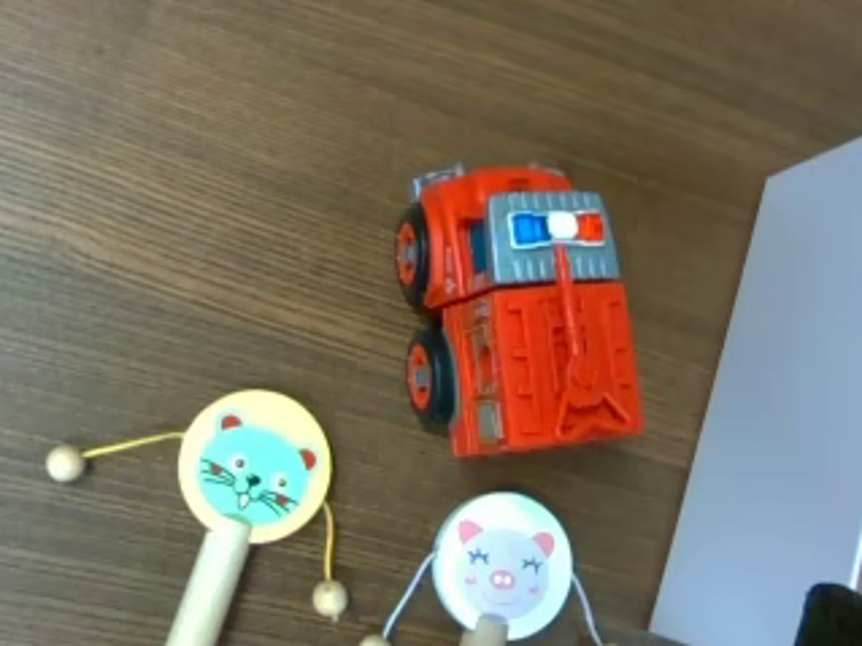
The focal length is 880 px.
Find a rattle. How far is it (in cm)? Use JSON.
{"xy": [255, 450], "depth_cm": 29.0}
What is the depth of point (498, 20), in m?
0.35
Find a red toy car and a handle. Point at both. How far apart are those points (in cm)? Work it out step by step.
Red toy car: at (506, 258), depth ≈ 25.8 cm
Handle: at (206, 598), depth ≈ 27.4 cm
Gap in the image plane ≈ 13.9 cm
Depth gap = 27.4 - 25.8 = 1.6 cm
Distance = sqrt(gap in the image plane^2 + depth gap^2) = sqrt(13.9^2 + 1.6^2) = 14.0 cm
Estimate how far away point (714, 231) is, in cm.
35.6
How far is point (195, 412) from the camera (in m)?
0.30
